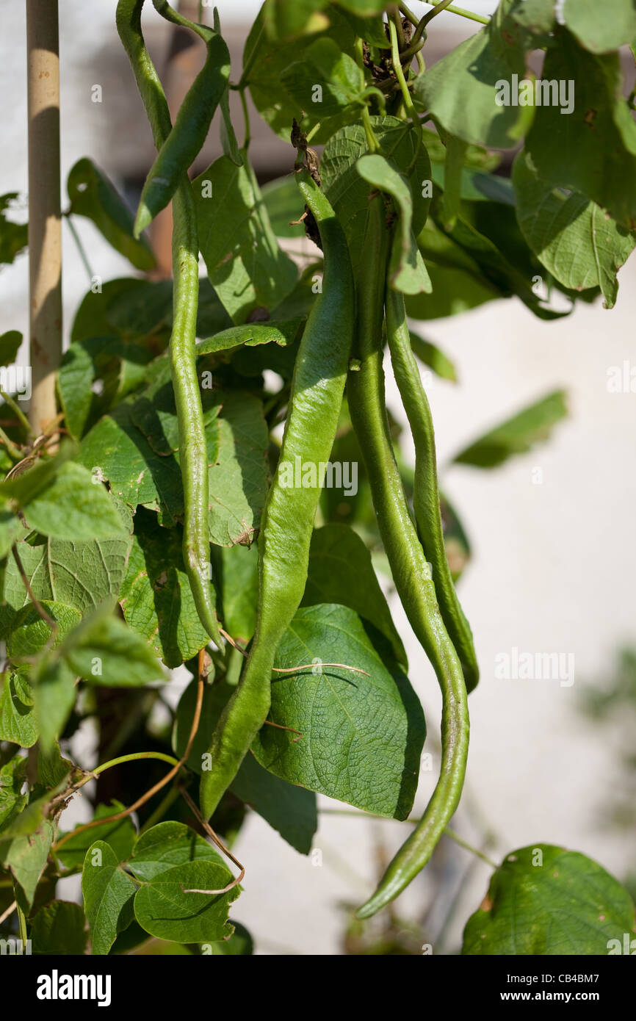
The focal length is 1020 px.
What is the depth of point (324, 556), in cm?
39.9
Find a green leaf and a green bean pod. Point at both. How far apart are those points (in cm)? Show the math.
Green leaf: at (342, 717), depth ≈ 34.2 cm
Green bean pod: at (403, 565), depth ≈ 33.4 cm
Offset in the image plane ≈ 5.5 cm
Depth offset = 34.2 - 33.4 = 0.8 cm
Distance = √(offset in the image plane² + depth offset²) = √(5.5² + 0.8²) = 5.6 cm
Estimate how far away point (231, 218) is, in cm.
37.9
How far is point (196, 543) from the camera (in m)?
0.317
